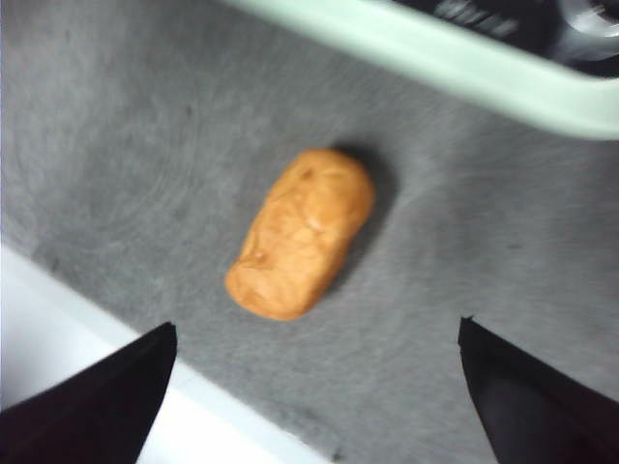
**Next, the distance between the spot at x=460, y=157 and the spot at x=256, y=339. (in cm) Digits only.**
15.4

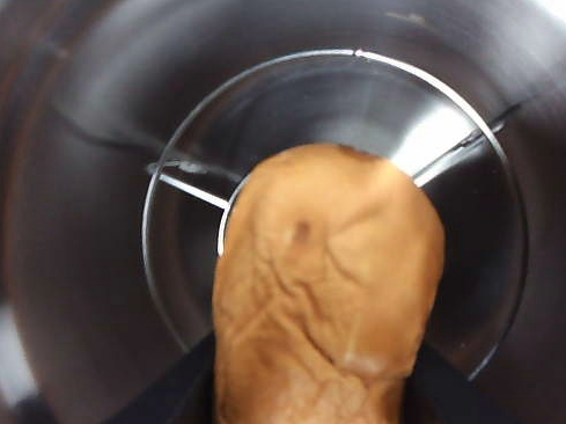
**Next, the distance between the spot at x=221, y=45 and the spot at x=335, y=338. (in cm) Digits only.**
9.5

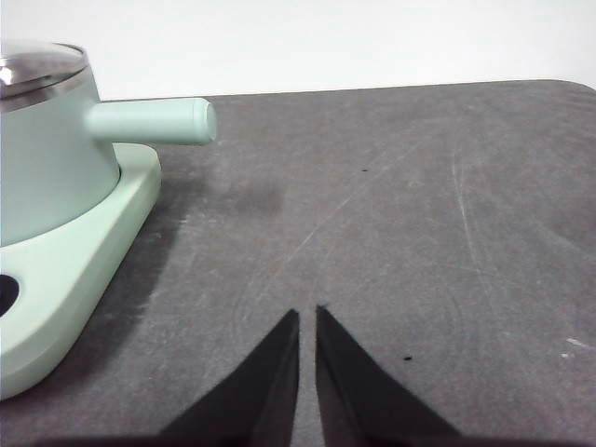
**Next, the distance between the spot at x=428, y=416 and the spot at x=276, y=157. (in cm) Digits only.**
43.3

